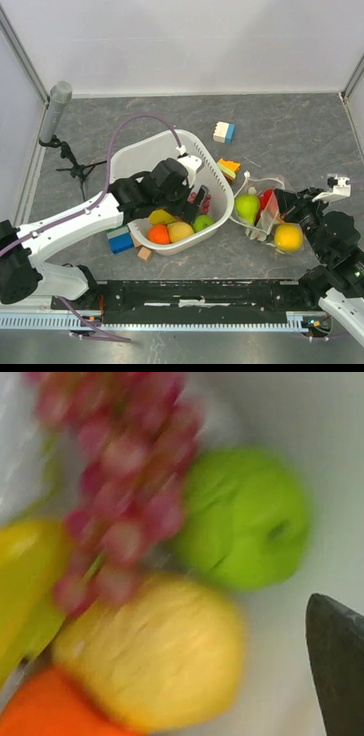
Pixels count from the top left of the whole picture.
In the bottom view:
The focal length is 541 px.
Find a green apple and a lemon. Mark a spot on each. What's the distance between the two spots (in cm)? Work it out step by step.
Green apple: at (242, 517), depth ≈ 22.4 cm
Lemon: at (154, 651), depth ≈ 22.7 cm
Gap across the image ≈ 6.7 cm
Depth gap = 22.7 − 22.4 = 0.3 cm
Distance = √(gap across the image² + depth gap²) = √(6.7² + 0.3²) = 6.7 cm
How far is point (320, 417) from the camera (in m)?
0.213
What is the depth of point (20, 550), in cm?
23.2
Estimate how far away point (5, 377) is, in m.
0.268
